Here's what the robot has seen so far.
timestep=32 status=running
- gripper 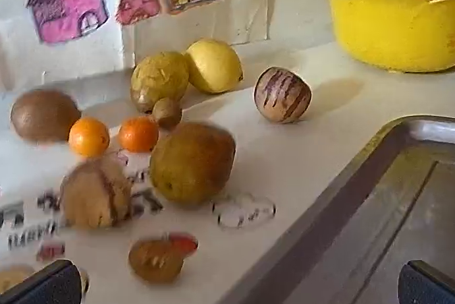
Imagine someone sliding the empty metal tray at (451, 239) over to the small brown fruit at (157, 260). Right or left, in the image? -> Left.
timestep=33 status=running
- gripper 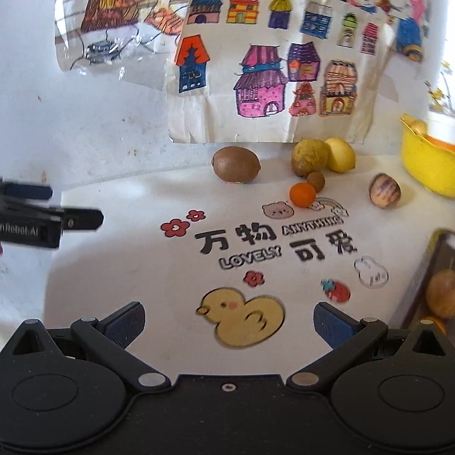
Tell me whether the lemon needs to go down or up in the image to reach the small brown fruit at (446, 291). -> Down.
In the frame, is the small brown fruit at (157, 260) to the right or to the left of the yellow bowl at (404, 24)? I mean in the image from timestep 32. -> Left.
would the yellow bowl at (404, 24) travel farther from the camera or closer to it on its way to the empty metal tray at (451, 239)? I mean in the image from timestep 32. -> Closer.
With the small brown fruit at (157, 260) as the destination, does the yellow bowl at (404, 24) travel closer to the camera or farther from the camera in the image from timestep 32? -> Closer.
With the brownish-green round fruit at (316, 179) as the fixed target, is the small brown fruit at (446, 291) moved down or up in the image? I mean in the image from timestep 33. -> Up.
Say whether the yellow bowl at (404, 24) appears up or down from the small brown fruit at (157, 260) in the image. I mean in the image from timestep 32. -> Up.
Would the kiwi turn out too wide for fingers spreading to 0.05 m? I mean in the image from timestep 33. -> Yes.
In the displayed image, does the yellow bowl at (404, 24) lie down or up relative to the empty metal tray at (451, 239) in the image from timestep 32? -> Up.
